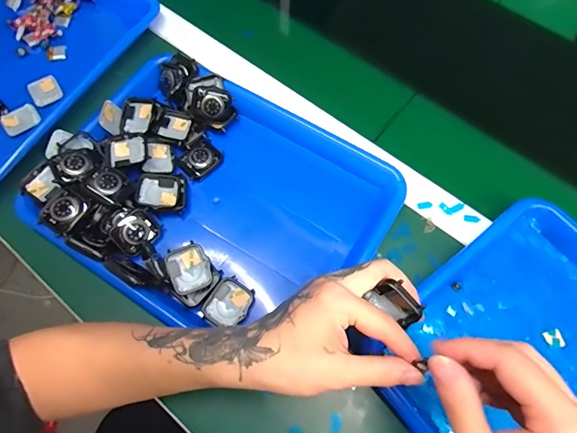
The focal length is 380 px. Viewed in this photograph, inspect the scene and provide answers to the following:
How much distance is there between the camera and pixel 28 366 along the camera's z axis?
29.0cm

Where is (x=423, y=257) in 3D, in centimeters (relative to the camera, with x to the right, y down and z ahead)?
(13.5, 4.1, 38.7)

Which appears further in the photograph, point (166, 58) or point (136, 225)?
point (166, 58)

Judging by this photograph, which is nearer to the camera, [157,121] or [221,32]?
[157,121]

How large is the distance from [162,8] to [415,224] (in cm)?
40.8

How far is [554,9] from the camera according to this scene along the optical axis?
1.728 feet

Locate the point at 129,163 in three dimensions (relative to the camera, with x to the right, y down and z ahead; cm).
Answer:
(-16.4, -5.4, 39.4)

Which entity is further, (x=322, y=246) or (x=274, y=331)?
(x=322, y=246)

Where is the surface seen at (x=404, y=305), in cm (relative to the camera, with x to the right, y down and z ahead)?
(8.4, 6.5, 28.0)

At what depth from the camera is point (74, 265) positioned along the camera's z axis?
58.5cm

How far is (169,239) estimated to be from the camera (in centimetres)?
39.2

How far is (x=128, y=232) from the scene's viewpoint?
36.8 centimetres

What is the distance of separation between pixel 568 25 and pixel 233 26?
2.201 feet

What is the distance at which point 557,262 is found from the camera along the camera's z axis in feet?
1.25

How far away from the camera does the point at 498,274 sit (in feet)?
1.23

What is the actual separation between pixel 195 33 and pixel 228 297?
0.38 metres

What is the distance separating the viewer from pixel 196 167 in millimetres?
413

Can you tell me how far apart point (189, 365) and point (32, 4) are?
0.52 m

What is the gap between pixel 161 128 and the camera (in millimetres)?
418

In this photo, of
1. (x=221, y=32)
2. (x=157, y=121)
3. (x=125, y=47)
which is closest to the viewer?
(x=157, y=121)

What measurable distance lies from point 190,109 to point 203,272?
0.606 feet

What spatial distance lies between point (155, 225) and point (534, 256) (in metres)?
0.38

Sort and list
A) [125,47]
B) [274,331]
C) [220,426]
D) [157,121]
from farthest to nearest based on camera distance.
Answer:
[125,47], [157,121], [220,426], [274,331]
